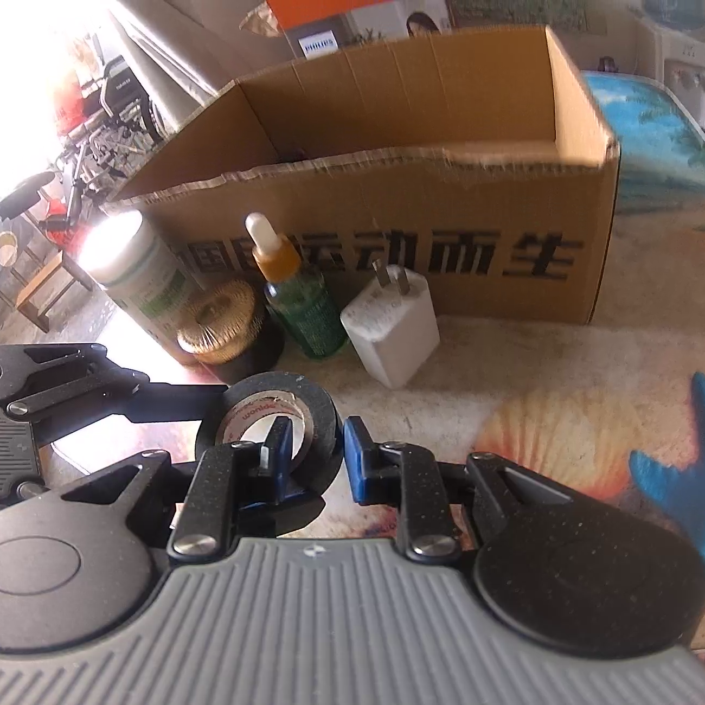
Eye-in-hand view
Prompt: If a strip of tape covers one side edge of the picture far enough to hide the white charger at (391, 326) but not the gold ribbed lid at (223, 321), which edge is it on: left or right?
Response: right

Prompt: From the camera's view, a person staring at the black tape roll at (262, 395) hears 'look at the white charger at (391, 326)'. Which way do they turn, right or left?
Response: right

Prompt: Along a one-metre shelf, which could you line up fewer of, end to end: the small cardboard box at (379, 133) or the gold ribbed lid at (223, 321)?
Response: the small cardboard box

